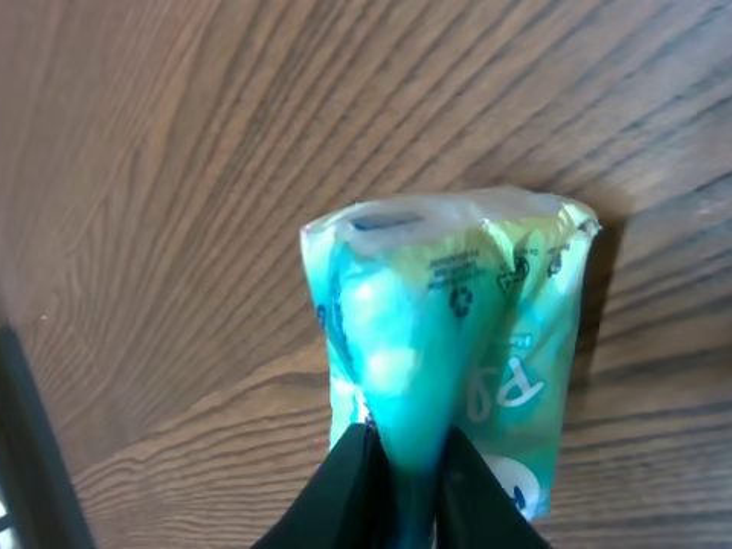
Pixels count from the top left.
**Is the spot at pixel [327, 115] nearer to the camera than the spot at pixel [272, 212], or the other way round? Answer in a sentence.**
The spot at pixel [327, 115] is nearer the lens.

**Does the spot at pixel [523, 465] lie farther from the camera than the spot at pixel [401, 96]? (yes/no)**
no

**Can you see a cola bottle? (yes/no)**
no

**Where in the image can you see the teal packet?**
[443, 336]

